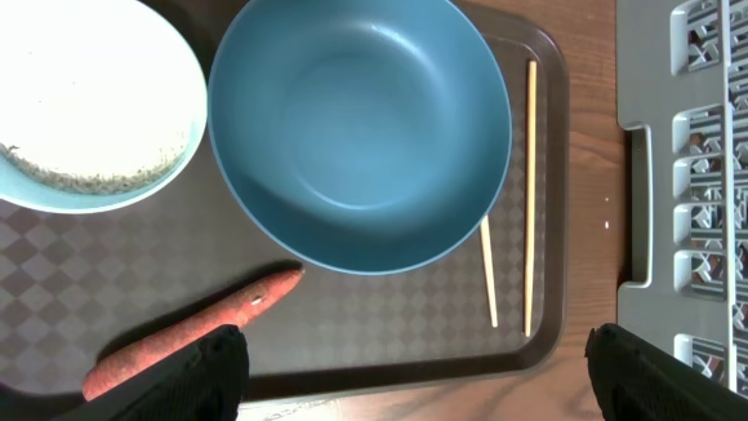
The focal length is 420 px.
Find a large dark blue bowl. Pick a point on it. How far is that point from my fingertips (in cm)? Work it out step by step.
Where the fingertips would meet: at (411, 348), depth ≈ 9.5 cm
Large dark blue bowl: at (363, 129), depth ≈ 31.2 cm
Forward = object depth − fingertip depth = 31.2 − 9.5 = 21.7 cm
Right of the fingertips ≈ -3.8 cm
Down from the fingertips ≈ -8.6 cm
Distance = √(forward² + right² + down²) = √(21.7² + (-3.8)² + (-8.6)²) = 23.6 cm
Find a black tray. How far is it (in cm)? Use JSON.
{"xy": [110, 274], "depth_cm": 25.1}
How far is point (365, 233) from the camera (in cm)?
30.4
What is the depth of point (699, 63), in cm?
34.3
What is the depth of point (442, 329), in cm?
33.2
